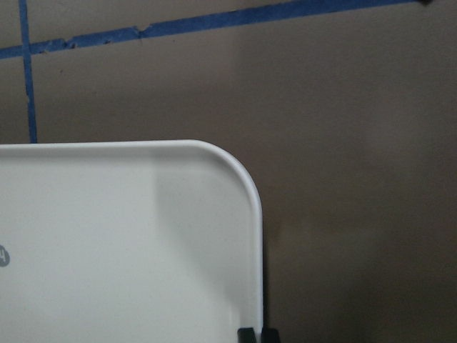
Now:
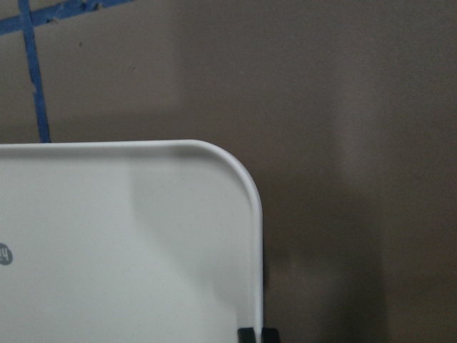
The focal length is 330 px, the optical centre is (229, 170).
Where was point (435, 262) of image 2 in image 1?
[278, 246]
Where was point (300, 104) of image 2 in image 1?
[199, 129]
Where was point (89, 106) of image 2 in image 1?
[64, 116]
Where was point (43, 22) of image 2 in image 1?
[37, 52]
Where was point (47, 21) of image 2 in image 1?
[40, 51]
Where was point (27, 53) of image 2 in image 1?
[25, 73]
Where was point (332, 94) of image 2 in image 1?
[218, 124]
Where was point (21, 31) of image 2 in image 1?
[21, 57]
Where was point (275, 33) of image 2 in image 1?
[185, 78]
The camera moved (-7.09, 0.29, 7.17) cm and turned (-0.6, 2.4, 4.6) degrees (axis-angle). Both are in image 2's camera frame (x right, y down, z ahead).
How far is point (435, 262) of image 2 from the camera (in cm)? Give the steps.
In image 1: (278, 246)
Lens distortion: small
Without the rotation = (278, 246) rotated by (0.6, -2.4, -4.6) degrees = (270, 238)
Disparity in x = 270 - 435 = -165 px
Pixels from centre = 270 - 229 = 41 px
Depth = (focal length * move right - pixels from centre * move ahead) / disparity = (330 * (-7.09) - 41 * 7.17) / (-165) = (-2339.7 - 293.97) / (-165) = -2633.67 / (-165) = 16.0 cm
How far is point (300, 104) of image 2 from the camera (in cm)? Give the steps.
In image 1: (199, 129)
Lens distortion: small
Without the rotation = (199, 129) rotated by (0.6, -2.4, -4.6) degrees = (182, 128)
Disparity in x = 182 - 300 = -118 px
Pixels from centre = 182 - 229 = -47 px
Depth = (focal length * move right - pixels from centre * move ahead) / disparity = (330 * (-7.09) - (-47) * 7.17) / (-118) = (-2339.7 - (-336.99)) / (-118) = -2002.71 / (-118) = 17.0 cm
